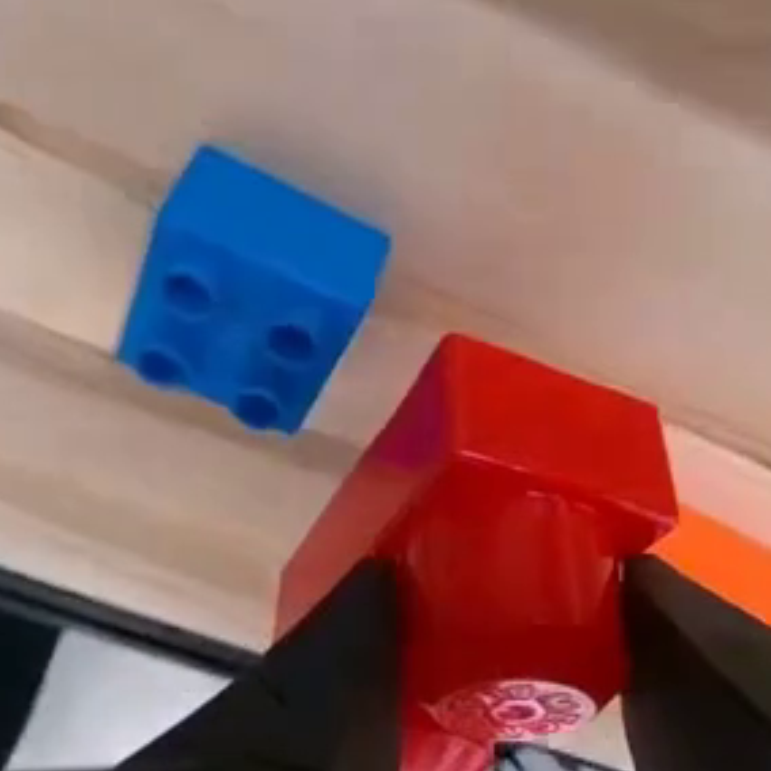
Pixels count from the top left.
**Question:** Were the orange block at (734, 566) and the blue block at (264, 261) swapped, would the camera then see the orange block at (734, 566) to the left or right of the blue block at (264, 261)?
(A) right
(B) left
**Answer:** (B)

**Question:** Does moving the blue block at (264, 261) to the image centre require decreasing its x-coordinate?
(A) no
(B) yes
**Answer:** (A)

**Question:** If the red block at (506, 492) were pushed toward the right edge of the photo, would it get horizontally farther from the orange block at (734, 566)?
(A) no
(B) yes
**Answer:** (A)

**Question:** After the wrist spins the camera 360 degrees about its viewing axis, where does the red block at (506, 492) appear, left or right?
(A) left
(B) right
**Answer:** (B)

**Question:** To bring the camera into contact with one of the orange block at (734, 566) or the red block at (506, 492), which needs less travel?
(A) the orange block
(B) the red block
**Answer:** (B)

